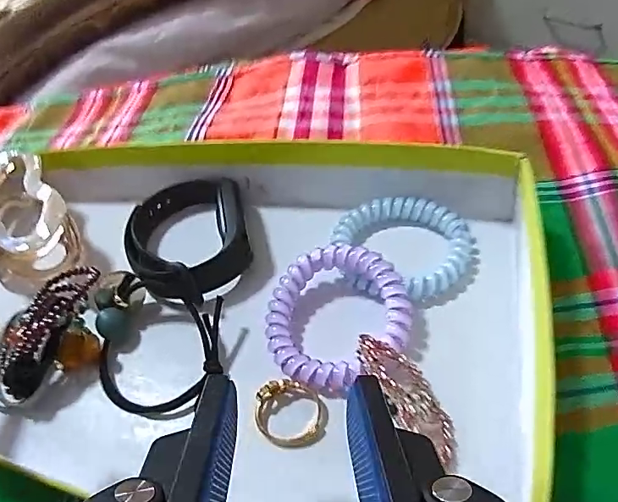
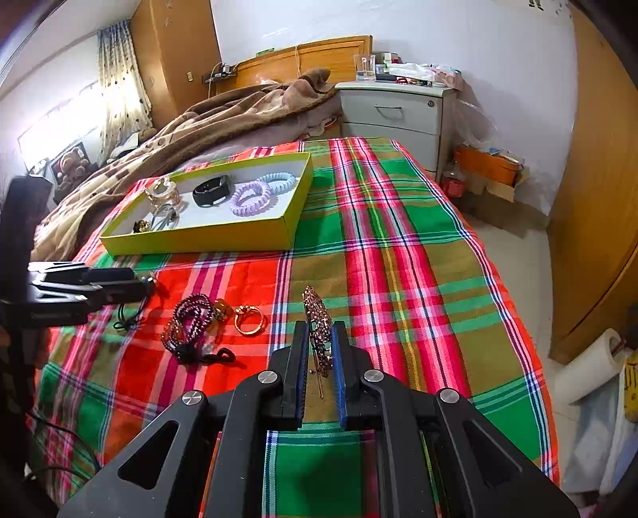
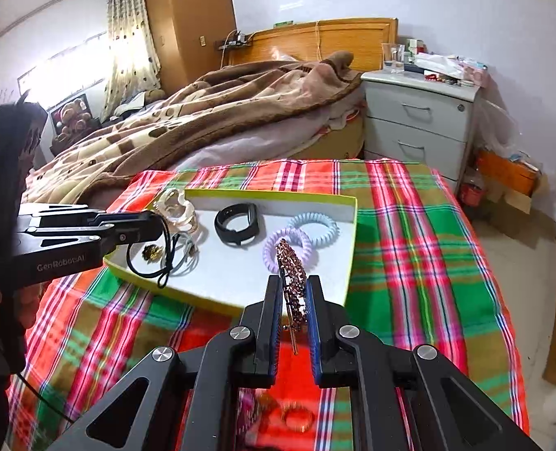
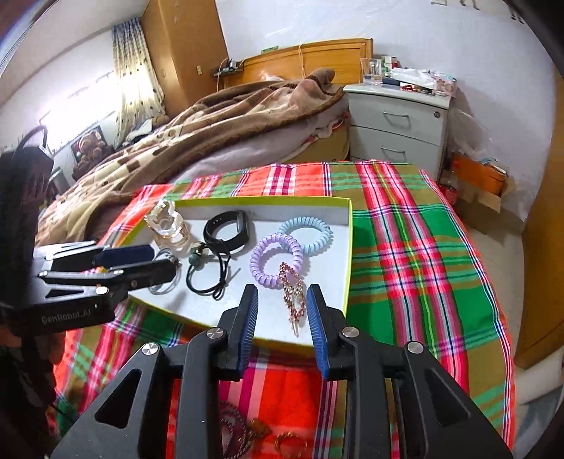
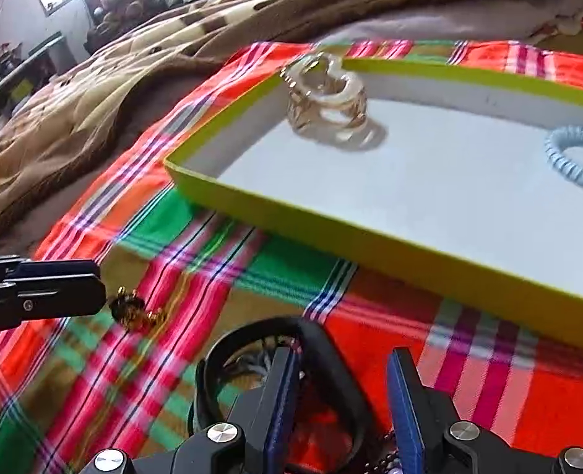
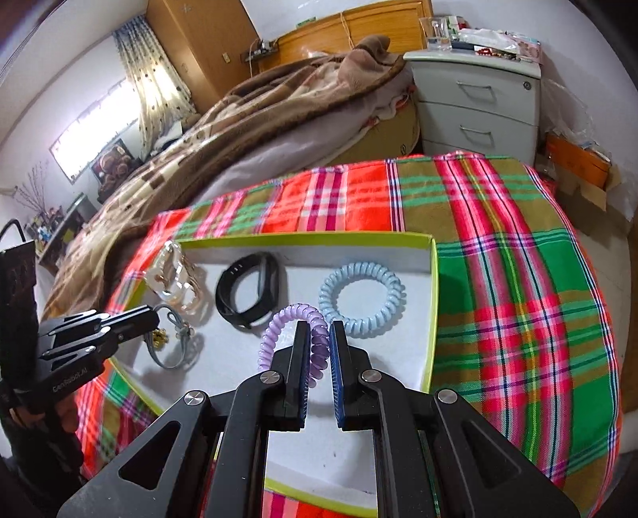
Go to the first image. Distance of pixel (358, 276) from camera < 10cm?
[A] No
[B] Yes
A
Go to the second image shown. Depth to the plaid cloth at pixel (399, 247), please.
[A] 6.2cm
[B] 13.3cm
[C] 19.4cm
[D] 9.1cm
C
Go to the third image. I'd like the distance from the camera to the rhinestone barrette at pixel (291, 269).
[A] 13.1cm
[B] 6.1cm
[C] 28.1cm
A
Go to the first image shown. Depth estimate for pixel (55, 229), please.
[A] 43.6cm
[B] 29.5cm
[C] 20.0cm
C
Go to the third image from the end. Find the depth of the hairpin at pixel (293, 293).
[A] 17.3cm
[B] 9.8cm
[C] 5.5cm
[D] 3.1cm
A
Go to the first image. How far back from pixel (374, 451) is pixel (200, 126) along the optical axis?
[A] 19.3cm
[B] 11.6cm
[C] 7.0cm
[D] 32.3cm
A
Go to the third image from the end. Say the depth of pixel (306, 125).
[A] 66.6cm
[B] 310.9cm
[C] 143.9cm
A
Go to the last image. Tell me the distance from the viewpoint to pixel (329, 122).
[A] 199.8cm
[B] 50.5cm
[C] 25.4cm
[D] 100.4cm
B
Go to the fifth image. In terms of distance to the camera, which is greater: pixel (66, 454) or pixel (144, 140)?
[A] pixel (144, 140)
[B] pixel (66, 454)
A
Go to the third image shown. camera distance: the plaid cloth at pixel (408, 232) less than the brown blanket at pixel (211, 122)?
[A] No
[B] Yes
B
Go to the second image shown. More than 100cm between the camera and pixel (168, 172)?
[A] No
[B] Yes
A
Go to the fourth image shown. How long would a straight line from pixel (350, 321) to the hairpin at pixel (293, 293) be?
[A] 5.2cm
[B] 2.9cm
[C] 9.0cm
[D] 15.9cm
A
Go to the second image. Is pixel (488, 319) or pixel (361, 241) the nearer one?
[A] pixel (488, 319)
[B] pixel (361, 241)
A
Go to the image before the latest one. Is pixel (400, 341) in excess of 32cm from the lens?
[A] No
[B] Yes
A
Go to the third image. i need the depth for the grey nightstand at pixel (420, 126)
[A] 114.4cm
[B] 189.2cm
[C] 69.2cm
C
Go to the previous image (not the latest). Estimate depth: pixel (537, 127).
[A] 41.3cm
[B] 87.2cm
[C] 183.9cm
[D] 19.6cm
D
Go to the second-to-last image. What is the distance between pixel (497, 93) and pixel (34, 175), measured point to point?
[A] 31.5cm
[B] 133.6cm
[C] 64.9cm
C
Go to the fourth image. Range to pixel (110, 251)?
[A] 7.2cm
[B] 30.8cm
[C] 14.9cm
C
